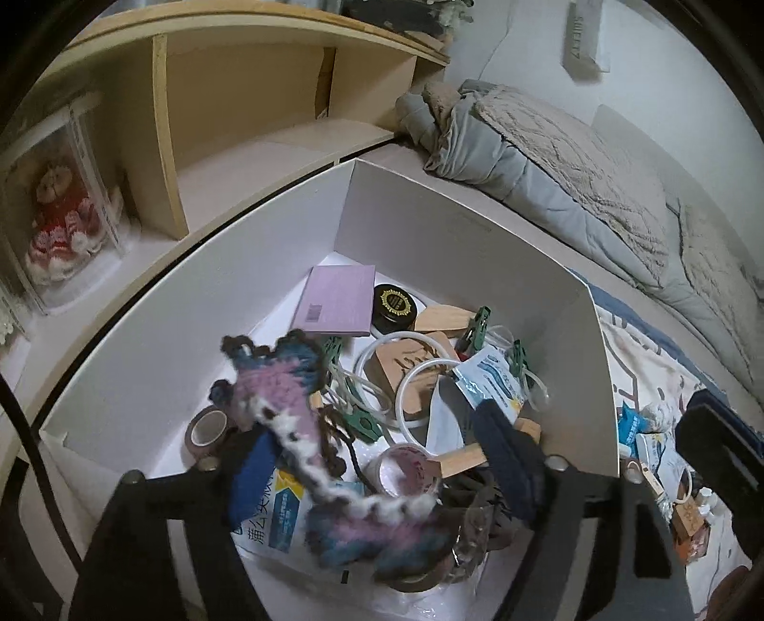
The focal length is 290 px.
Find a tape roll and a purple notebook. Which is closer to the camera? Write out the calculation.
Tape roll: at (208, 430), depth ≈ 15.1 cm
Purple notebook: at (338, 294), depth ≈ 25.8 cm
Compare the depths: 15.1 < 25.8
Closer: tape roll
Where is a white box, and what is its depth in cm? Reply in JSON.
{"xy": [131, 400], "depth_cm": 10.4}
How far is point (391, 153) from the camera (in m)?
0.63
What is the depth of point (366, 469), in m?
0.19
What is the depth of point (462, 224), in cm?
24.8
